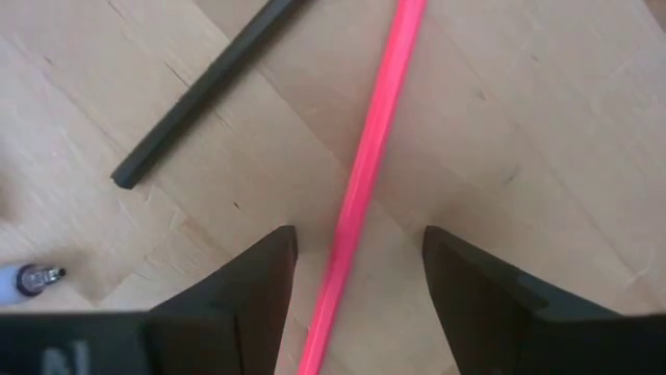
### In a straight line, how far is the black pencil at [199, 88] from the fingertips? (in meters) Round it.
About 0.07 m.

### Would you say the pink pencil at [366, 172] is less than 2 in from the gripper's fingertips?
Yes.

